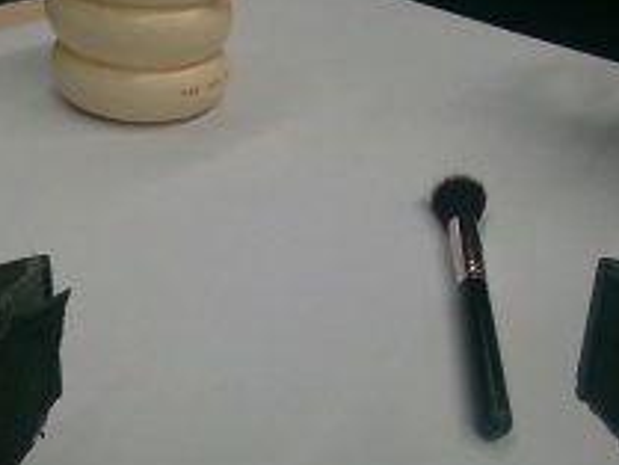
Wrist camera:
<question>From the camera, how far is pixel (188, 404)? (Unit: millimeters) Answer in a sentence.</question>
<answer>Pixel (188, 404) appears at a camera distance of 212 millimeters.</answer>
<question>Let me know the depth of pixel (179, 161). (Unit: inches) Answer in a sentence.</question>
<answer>Looking through the camera, pixel (179, 161) is about 13.1 inches away.</answer>
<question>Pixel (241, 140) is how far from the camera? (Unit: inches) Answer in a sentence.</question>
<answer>From where the picture was taken, pixel (241, 140) is about 14.3 inches away.</answer>
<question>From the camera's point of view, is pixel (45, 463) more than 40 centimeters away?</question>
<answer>No.</answer>
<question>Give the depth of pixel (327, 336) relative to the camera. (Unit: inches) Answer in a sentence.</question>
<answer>Seen from the camera, pixel (327, 336) lies at a depth of 9.8 inches.</answer>
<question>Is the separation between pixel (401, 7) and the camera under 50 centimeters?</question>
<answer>No.</answer>
